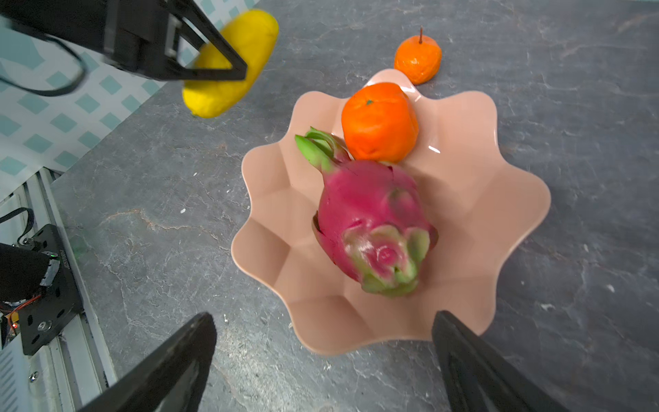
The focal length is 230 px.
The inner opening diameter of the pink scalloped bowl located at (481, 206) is 236 mm.
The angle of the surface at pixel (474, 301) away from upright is 40°.
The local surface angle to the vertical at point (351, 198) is 73°.
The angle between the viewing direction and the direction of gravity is 30°.
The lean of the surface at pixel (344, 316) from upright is 39°.
